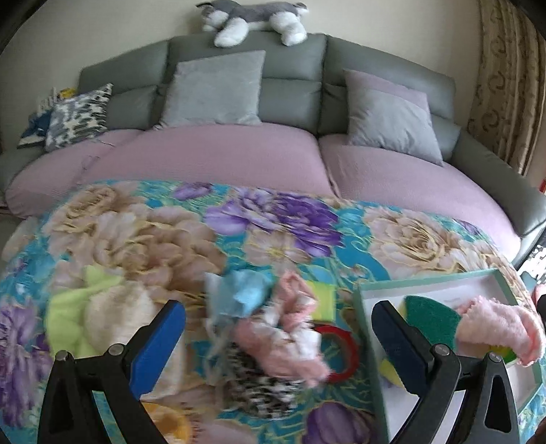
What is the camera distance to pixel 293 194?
0.401m

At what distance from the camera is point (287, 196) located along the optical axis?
0.385m

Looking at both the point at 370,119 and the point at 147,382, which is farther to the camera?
the point at 370,119

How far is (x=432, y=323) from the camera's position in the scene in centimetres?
15.6

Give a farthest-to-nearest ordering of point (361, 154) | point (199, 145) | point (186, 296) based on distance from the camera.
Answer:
point (361, 154) → point (199, 145) → point (186, 296)

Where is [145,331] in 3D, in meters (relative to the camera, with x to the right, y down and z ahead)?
(-0.053, 0.044, 0.073)

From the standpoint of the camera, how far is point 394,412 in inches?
4.84

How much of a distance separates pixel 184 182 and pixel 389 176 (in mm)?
489

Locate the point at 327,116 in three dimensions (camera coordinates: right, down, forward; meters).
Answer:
(0.229, -0.454, 0.860)

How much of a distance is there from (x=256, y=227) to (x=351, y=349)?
0.662ft

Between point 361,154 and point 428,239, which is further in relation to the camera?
point 361,154

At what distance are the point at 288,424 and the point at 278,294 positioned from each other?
0.386ft

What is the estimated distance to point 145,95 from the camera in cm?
85.3

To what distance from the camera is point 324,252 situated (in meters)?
0.284

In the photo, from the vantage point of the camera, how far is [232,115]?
72.7cm

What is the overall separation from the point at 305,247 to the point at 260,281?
109 mm

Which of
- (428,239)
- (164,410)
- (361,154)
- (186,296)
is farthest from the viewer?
(361,154)

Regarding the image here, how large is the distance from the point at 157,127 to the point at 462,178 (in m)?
1.199

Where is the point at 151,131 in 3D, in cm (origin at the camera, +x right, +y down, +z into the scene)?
(-45.3, -34.7, 70.1)

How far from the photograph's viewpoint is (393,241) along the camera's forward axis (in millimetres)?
310

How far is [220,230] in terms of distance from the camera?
0.995ft

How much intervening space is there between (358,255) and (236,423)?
246 millimetres

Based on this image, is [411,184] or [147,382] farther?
[411,184]
